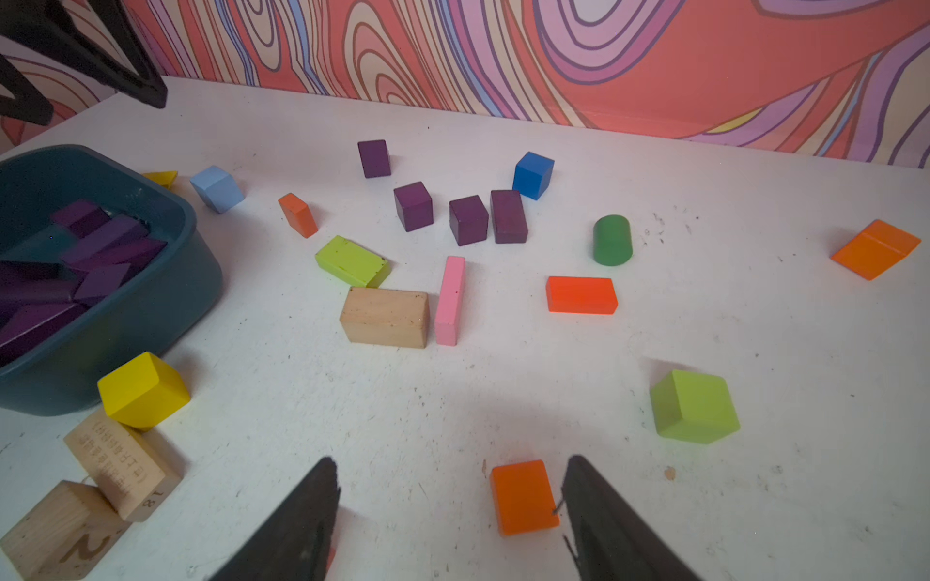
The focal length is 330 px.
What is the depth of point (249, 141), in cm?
43.8
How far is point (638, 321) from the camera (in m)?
0.260
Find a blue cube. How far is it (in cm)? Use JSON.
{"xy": [533, 175], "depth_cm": 33.3}
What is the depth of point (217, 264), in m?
0.282
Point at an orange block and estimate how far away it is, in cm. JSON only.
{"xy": [522, 495], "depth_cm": 17.5}
